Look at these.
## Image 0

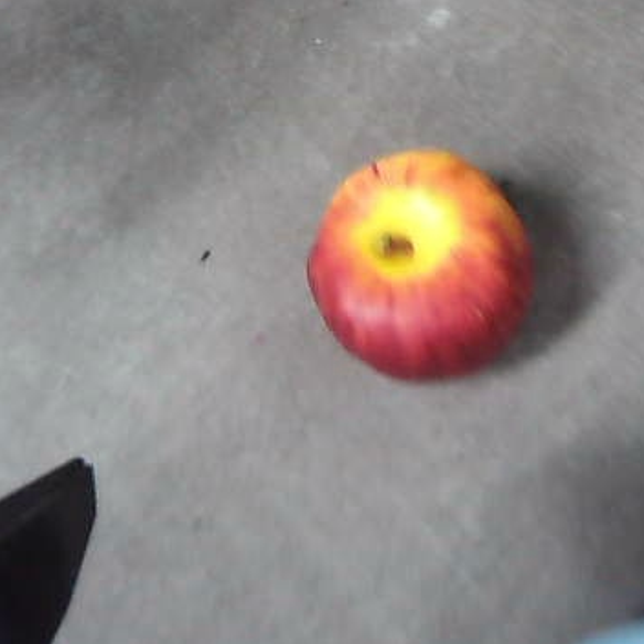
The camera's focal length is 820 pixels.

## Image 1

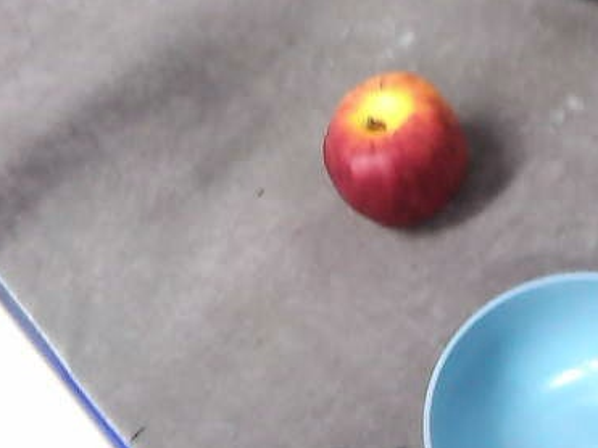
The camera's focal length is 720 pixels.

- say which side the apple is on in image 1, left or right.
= right
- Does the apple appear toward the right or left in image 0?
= right
